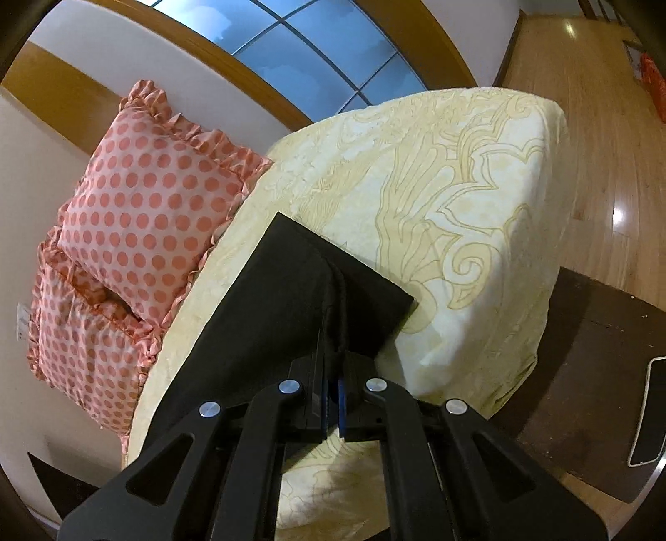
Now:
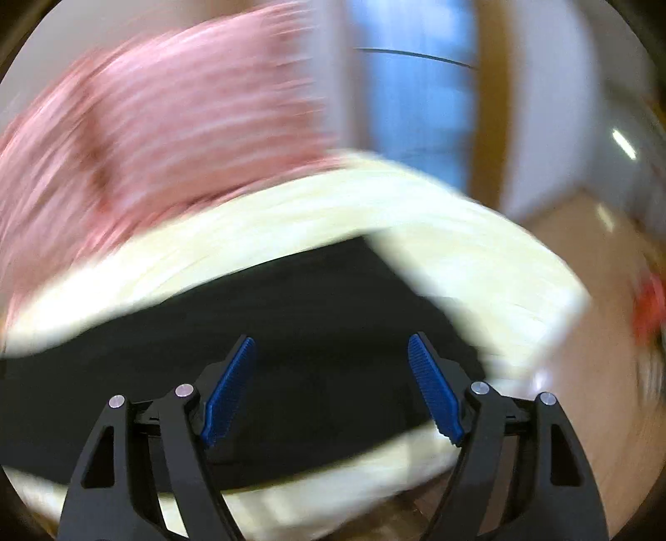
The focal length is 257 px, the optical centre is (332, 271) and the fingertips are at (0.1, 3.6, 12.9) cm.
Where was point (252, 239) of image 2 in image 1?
[224, 275]
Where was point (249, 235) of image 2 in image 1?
[222, 274]
